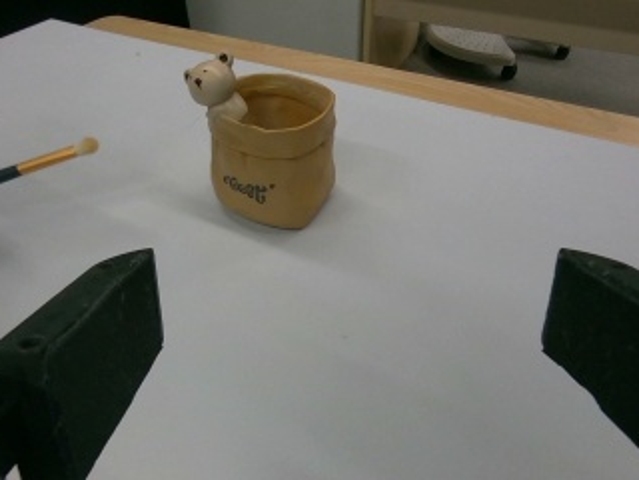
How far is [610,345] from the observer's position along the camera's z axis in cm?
7.9

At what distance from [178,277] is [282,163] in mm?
94

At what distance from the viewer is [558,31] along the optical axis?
3.961 feet

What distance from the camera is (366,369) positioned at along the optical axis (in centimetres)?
21.8

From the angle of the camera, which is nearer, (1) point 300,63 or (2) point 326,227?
(2) point 326,227

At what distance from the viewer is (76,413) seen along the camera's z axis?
64mm

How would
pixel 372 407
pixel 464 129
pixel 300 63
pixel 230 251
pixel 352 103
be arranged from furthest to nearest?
pixel 300 63 → pixel 352 103 → pixel 464 129 → pixel 230 251 → pixel 372 407

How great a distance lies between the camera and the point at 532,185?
0.320 meters

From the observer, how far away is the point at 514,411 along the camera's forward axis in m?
0.202

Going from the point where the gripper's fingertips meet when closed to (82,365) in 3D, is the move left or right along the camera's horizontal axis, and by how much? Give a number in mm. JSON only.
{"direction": "left", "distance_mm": 43}

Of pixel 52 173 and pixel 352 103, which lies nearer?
pixel 52 173

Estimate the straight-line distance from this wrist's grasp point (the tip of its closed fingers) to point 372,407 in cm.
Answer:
11.8

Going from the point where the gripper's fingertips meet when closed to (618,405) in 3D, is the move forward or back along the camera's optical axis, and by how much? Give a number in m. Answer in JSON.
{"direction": "back", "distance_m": 0.034}

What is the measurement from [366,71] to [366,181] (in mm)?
233

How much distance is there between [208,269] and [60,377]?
20.9 centimetres

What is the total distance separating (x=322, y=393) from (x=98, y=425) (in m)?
0.152

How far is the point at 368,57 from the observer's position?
1.485 meters

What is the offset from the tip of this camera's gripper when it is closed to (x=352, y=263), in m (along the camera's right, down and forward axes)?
(0.013, 0.008, 0.156)

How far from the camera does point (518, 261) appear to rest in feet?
0.878

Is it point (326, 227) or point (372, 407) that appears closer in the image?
point (372, 407)

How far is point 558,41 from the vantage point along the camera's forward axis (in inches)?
48.17

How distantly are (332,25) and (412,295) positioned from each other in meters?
1.416

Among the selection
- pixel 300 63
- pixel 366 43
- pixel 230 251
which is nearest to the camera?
pixel 230 251

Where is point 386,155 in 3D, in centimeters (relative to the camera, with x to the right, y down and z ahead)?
(5.4, -6.8, 35.0)

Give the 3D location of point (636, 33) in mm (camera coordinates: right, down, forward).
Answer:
(812, -531, 1118)

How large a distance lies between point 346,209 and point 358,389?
13.3 centimetres

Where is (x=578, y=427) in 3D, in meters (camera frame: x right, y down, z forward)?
(0.117, 0.084, 0.197)
